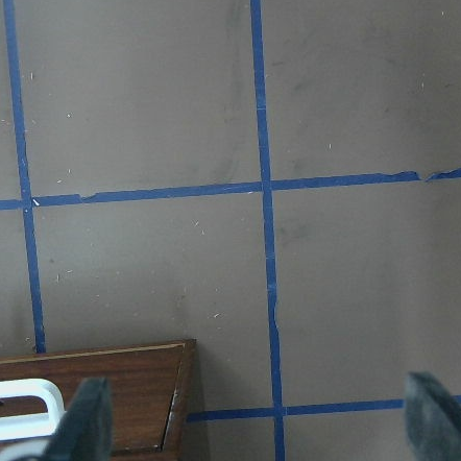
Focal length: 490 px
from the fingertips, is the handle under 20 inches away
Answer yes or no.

Yes.

